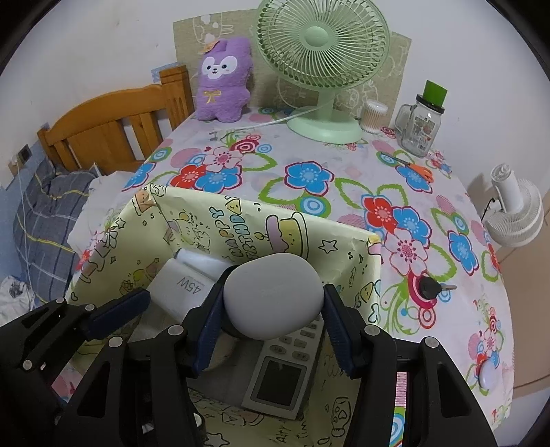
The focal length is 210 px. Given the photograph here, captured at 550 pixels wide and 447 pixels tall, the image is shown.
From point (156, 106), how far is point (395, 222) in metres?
0.65

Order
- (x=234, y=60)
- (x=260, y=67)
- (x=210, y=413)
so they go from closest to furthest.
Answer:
1. (x=210, y=413)
2. (x=234, y=60)
3. (x=260, y=67)

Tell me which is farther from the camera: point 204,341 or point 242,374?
point 242,374

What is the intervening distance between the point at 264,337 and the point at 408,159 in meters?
0.47

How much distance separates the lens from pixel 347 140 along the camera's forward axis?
0.38m

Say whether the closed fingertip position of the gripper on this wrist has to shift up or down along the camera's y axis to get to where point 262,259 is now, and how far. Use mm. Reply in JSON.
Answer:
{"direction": "up", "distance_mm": 23}

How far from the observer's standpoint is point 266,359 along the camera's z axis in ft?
0.47

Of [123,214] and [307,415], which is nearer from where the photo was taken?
[307,415]

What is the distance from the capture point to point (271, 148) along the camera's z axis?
0.36 metres

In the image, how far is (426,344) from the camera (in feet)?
0.20

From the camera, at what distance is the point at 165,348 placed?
6.2 cm

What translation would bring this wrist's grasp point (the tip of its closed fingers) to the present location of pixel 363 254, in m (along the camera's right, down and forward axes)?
(0.061, -0.023, 0.008)

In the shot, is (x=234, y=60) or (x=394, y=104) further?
(x=394, y=104)

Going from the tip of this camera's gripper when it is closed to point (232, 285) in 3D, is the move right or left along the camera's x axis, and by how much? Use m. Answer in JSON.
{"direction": "left", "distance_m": 0.023}

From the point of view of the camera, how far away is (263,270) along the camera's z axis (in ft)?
0.38

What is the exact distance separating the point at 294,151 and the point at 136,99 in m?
0.52

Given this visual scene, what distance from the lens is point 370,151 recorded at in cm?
37.8

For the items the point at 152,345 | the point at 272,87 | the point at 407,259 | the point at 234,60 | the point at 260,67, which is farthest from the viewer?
the point at 272,87

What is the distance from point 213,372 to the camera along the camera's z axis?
5.92 inches

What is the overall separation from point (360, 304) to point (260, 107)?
545mm

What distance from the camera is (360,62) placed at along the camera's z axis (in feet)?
0.72

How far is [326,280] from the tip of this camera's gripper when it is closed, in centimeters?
6.7

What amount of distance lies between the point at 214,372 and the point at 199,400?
3.8cm

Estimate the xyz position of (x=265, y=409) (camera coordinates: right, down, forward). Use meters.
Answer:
(-0.006, 0.131, 0.120)

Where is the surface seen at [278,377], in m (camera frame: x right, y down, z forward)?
(0.004, 0.109, 0.136)

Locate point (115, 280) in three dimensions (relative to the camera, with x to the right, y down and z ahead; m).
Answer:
(-0.128, 0.036, 0.134)

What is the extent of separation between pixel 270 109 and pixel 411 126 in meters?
0.35
